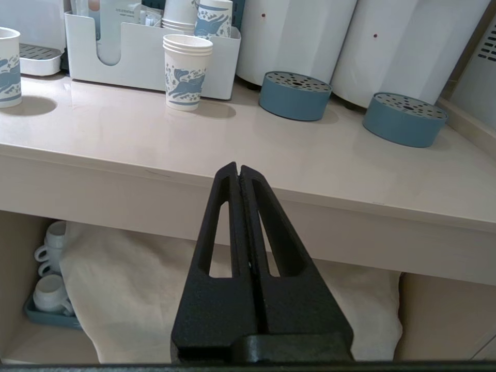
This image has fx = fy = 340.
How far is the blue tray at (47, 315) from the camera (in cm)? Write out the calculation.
Physical size ≈ 11.5 cm
Edges: (24, 305), (73, 328)
Apparent size = sqrt((73 - 24)^2 + (328 - 305)^2) = 54 px
Distance = focal length * physical size / apparent size = 340 * 11.5 / 54 = 72.4 cm
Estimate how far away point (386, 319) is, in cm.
67.8
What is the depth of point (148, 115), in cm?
49.5
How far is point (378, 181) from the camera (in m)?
0.426
